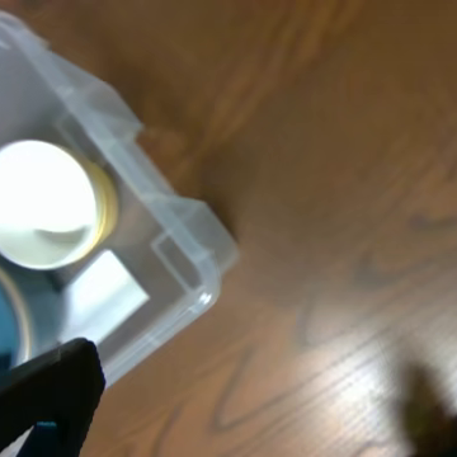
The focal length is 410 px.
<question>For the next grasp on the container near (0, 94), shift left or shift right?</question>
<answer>Left</answer>
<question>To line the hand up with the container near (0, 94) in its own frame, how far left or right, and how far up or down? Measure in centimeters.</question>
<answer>25.8 cm to the left / 2.8 cm up</answer>
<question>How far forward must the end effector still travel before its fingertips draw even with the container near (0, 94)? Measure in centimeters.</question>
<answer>~30.0 cm</answer>
